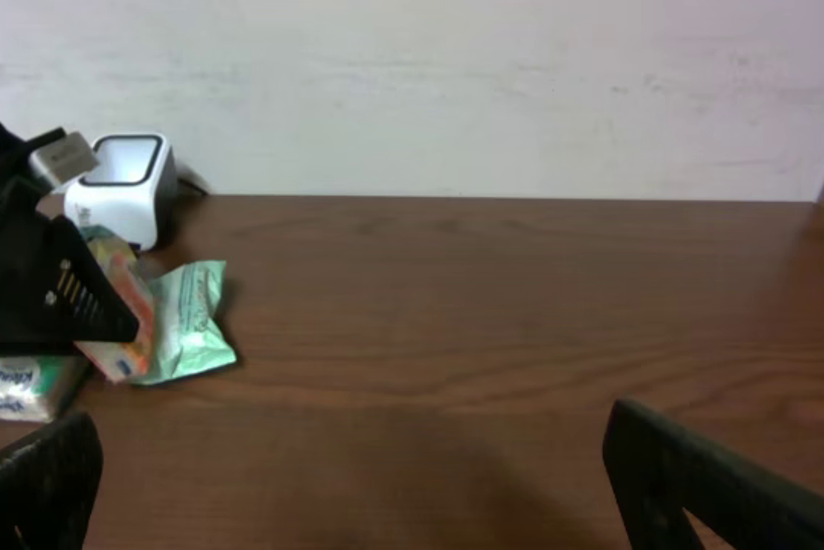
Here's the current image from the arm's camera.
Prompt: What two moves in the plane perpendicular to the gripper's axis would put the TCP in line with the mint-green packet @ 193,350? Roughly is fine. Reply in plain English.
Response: The gripper should go 10 centimetres to the left and 11 centimetres down.

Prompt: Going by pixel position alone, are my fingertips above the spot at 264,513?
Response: Yes.

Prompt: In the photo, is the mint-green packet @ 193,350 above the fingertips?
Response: Yes.

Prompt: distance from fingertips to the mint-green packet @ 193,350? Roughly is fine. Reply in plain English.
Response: Close to 26 centimetres.

